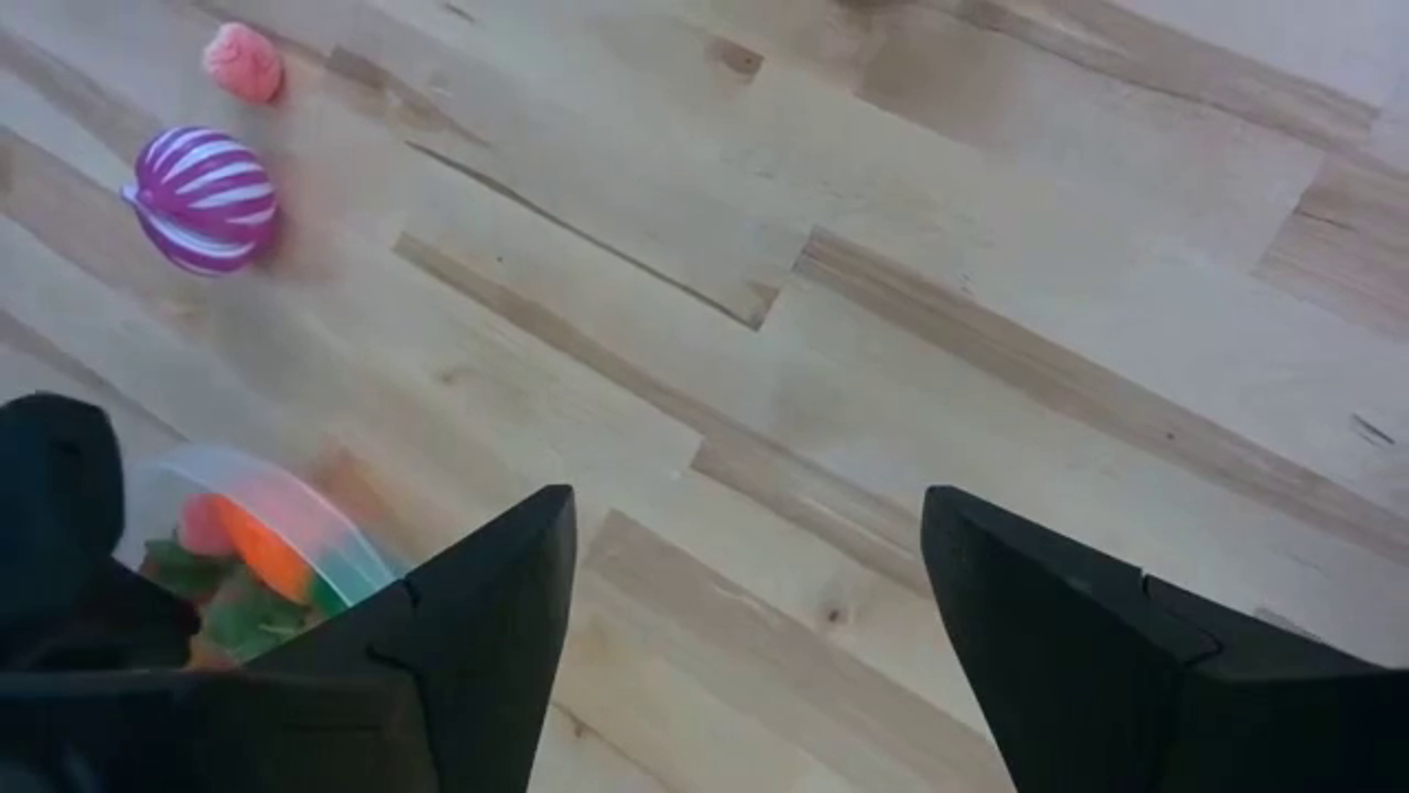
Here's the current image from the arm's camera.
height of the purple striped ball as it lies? It's 1.8 inches tall.
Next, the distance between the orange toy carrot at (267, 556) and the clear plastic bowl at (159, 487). Close to 2.8 inches.
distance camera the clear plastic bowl The clear plastic bowl sits about 11.9 inches away.
